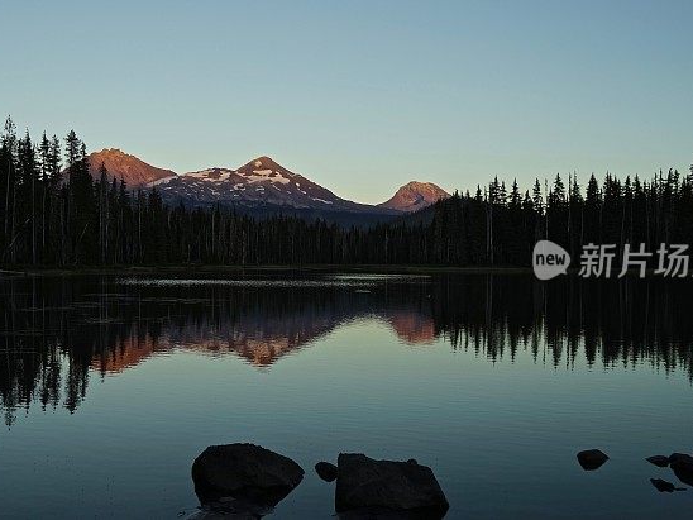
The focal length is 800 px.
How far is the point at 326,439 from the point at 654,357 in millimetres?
18828

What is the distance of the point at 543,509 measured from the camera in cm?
1338

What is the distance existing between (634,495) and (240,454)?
22.6 feet

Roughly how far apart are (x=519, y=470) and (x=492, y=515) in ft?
9.44

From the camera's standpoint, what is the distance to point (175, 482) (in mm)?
14164

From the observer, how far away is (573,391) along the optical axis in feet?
80.5

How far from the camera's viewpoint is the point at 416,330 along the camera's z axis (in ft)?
138

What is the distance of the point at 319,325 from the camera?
43.7 m

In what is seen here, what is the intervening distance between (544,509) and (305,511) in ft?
12.9

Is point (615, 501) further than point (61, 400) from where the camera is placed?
No

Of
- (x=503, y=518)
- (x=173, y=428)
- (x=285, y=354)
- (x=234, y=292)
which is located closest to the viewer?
(x=503, y=518)

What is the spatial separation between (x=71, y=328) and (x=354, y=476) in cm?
2704

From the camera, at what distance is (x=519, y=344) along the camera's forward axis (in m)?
36.2

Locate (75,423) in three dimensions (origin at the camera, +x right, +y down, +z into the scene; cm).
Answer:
(-633, 381, 1848)

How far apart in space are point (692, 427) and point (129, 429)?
1353 centimetres

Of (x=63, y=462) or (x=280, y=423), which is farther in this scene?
(x=280, y=423)

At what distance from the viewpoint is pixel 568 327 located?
43.3 metres

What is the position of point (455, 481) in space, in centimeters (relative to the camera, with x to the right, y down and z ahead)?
(199, 405, 1483)

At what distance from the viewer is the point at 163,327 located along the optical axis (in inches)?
1579

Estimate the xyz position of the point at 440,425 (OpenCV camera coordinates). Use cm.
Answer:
(227, 400, 1954)

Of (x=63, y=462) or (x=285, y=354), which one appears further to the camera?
(x=285, y=354)

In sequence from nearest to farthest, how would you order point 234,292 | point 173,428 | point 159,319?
1. point 173,428
2. point 159,319
3. point 234,292

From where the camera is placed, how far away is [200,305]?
54.9 metres
